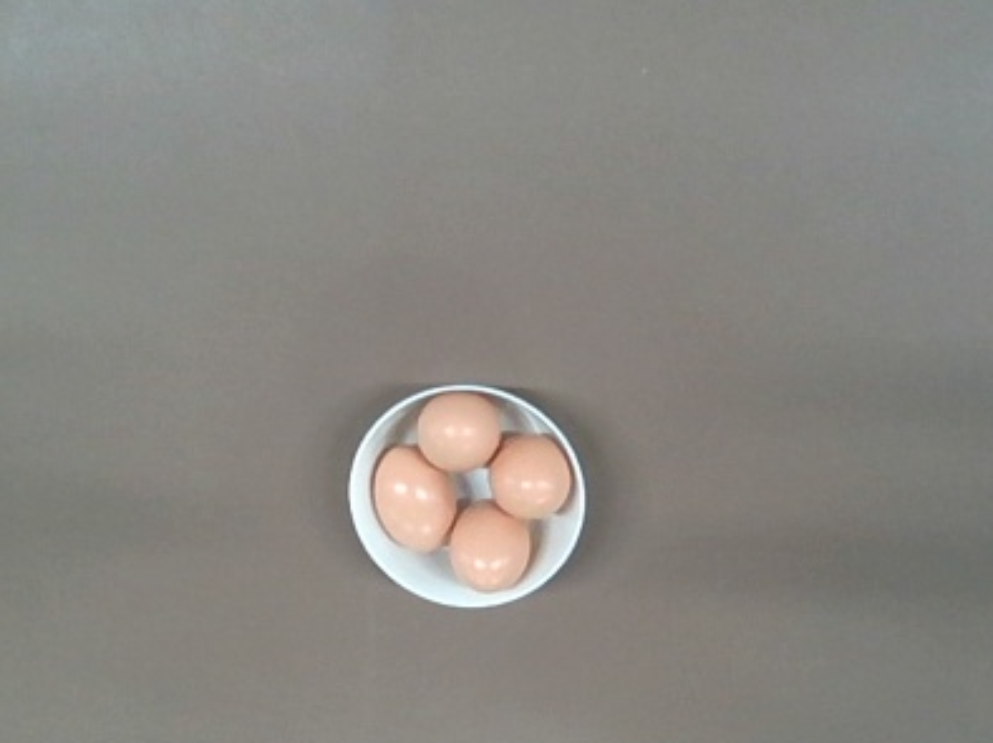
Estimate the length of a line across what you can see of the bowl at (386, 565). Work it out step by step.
Actual size ≈ 12.1 cm
Edges: (349, 497), (585, 497)
Size in pixels = 585 - 349 = 236 px
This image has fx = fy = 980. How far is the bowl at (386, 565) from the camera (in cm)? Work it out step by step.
Depth = focal length · actual size / size in pixels = 980 · 12.1 / 236 = 50.2 cm
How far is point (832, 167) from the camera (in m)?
0.469
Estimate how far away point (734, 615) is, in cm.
54.9
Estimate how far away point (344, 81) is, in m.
0.475
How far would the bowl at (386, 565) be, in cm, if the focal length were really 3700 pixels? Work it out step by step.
Depth = focal length · actual size / size in pixels = 3700 · 12.1 / 236 = 189.7 cm
